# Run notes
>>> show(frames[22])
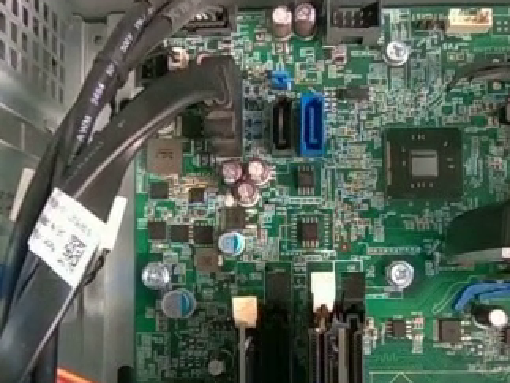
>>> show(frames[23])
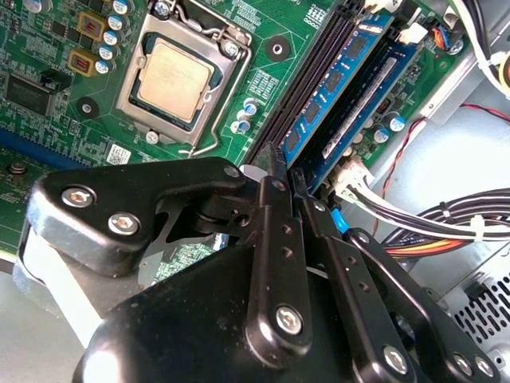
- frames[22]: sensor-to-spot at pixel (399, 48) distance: 18 cm
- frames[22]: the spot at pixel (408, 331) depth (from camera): 18 cm
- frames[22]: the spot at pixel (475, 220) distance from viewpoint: 13 cm
